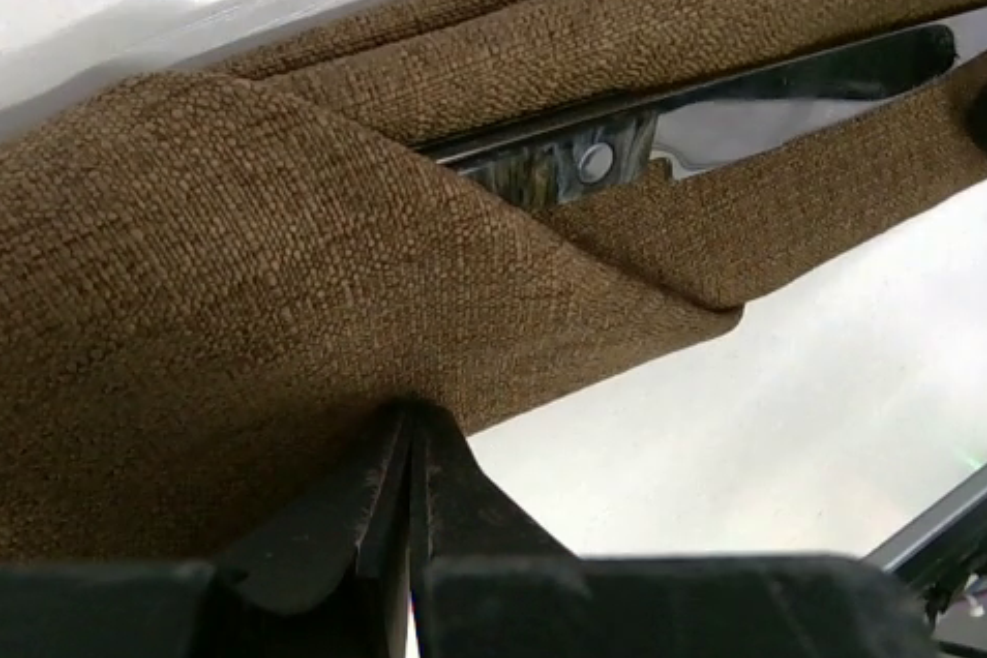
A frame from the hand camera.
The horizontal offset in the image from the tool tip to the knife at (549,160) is 21 mm to the right.
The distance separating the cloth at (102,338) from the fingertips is 65 mm.
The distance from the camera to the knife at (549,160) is 121 mm.
